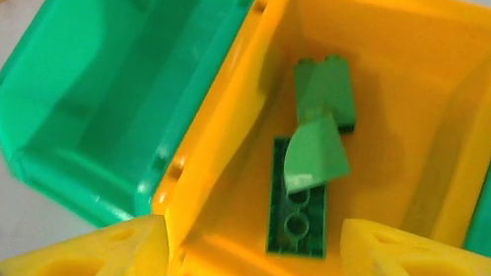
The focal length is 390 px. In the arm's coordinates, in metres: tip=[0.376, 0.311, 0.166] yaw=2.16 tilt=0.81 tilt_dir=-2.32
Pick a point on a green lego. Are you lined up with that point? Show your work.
Green lego: at (297, 213)
Spot straight below the gripper: (308, 233)
Error right in the image ~ -0.006 m
Error up in the image ~ 0.011 m
Image right, in the arm's axes = (cos(yaw), sin(yaw)) = (cos(2.16), sin(2.16)) = (-0.556, 0.831)
Image up, in the arm's axes = (-sin(yaw), cos(yaw)) = (-0.831, -0.556)
Move = error right * image right + error up * image up = -0.006 * (-0.556, 0.831) + 0.011 * (-0.831, -0.556) = (-0.006, -0.011) m
New position = tip + move = (0.376, 0.311) + (-0.006, -0.011) = (0.370, 0.300) m
Distance to move = sqrt((-0.006)**2 + (-0.011)**2) = 0.013 m
Lined up (within 0.02 m)? 0.013 < 0.02, so yes
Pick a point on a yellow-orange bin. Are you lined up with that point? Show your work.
Yellow-orange bin: at (435, 60)
Spot straight below the gripper: (308, 233)
Error right in the image ~ 0.072 m
Error up in the image ~ 0.088 m
Image right, in the arm's axes = (cos(yaw), sin(yaw)) = (cos(2.16), sin(2.16)) = (-0.556, 0.831)
Image up, in the arm's axes = (-sin(yaw), cos(yaw)) = (-0.831, -0.556)
Move = error right * image right + error up * image up = 0.072 * (-0.556, 0.831) + 0.088 * (-0.831, -0.556) = (-0.113, 0.011) m
New position = tip + move = (0.376, 0.311) + (-0.113, 0.011) = (0.263, 0.322) m
Distance to move = sqrt((-0.113)**2 + 0.011**2) = 0.114 m
Lined up (within 0.02 m)? 0.114 >= 0.02, so no
